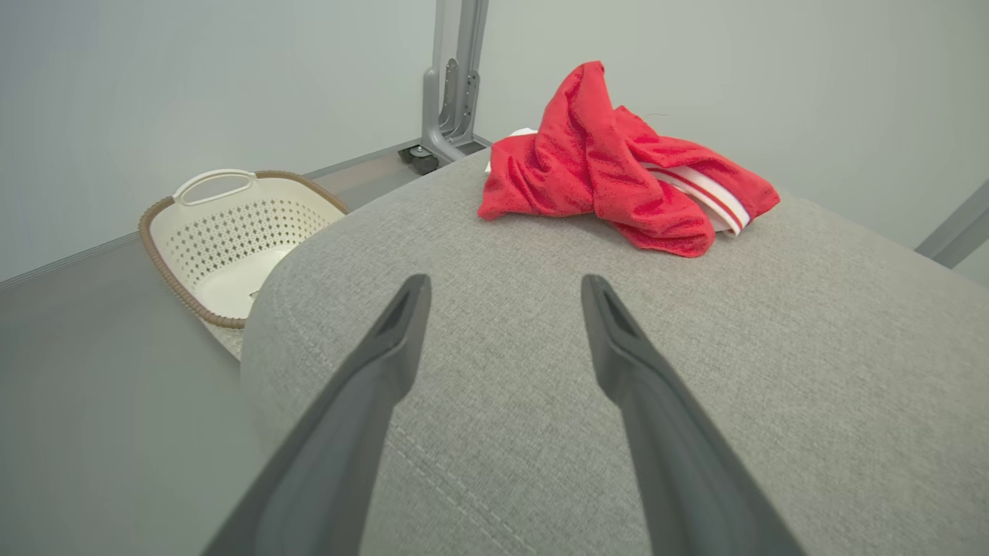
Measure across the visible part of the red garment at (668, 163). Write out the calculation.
True size ~ 20.0 cm
Edge pixels: (516, 135), (767, 182)
Apparent size = sqrt((767 - 516)**2 + (182 - 135)**2) = 255 px
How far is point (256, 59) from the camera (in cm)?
57.2
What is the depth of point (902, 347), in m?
0.240
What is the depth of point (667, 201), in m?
0.289
